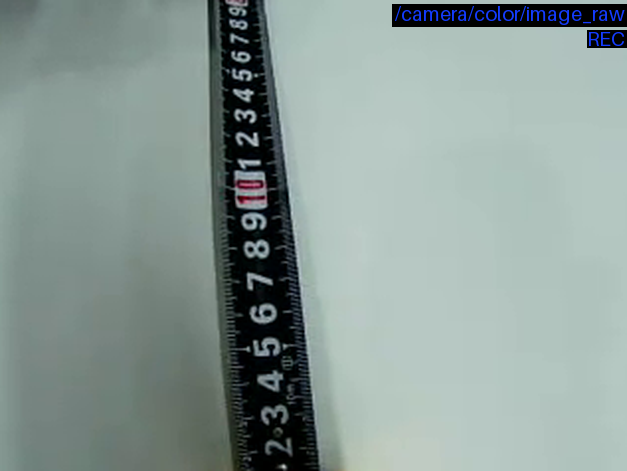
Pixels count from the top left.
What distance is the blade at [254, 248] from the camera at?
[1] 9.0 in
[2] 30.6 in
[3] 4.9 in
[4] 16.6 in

3

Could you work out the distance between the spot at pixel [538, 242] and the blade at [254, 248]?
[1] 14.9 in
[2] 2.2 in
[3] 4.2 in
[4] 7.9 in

3

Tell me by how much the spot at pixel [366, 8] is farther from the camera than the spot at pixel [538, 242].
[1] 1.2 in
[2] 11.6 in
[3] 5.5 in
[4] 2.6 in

1

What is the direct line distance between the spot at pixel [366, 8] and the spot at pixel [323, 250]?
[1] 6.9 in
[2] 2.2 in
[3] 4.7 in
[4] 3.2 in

3

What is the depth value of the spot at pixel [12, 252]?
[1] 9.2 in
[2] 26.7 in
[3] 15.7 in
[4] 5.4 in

4

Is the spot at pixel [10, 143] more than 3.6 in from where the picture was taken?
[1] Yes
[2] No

1

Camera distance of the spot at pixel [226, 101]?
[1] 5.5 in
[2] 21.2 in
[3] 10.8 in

1

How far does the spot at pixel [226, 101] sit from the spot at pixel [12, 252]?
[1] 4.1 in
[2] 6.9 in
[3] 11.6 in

1

